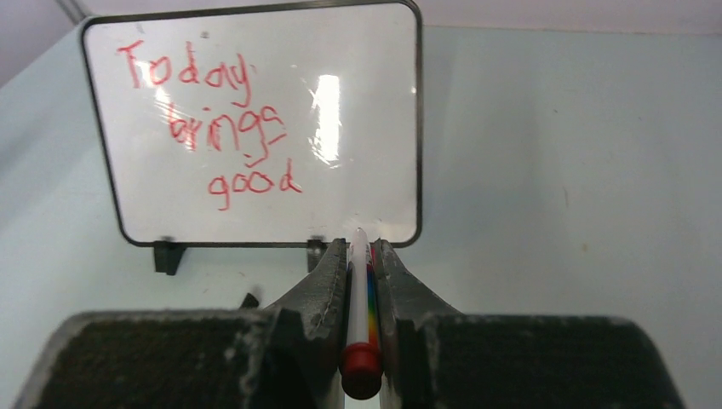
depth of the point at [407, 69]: 29.6 cm.
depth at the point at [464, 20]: 56.9 cm.
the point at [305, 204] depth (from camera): 33.6 cm.
